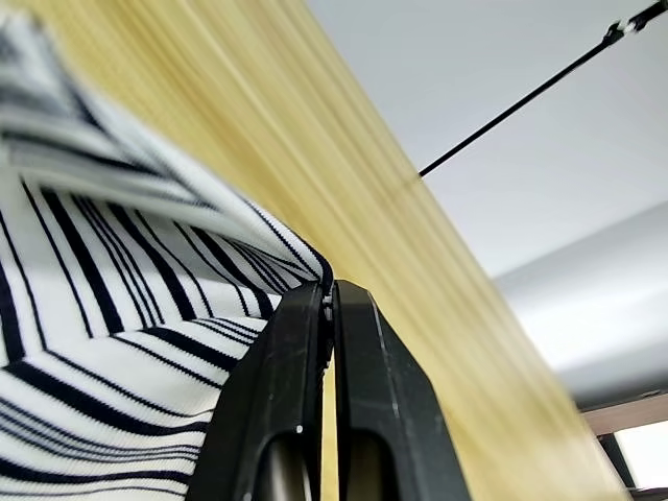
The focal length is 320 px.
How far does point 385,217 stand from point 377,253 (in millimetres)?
106

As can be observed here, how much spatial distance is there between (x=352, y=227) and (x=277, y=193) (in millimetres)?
118

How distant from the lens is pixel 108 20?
25.0cm

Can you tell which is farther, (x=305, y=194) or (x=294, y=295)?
(x=305, y=194)

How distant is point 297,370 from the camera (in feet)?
0.204

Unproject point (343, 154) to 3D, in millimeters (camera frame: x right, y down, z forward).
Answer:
(19, -176, 492)

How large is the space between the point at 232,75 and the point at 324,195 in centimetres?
16.5

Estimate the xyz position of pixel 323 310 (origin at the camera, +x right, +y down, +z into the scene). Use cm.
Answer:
(-0.2, 1.2, 8.9)

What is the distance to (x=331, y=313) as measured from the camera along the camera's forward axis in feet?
0.293

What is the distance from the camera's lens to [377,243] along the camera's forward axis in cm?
42.6

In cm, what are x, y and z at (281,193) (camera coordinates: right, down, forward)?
(-5.0, -7.4, 31.4)

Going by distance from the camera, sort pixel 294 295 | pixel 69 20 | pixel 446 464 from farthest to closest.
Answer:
pixel 69 20, pixel 294 295, pixel 446 464

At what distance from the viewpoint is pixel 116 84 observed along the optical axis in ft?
0.736

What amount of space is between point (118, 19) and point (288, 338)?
0.337 metres

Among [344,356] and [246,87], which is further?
[246,87]

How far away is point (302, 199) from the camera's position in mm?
337

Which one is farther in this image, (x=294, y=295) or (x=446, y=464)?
(x=294, y=295)

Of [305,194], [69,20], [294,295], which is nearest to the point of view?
[294,295]

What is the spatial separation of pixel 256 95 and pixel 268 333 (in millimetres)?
378

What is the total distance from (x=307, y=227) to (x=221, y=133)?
115 millimetres

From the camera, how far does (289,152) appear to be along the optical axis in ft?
1.201

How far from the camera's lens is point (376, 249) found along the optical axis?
1.358 feet

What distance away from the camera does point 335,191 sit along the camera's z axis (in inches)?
16.06
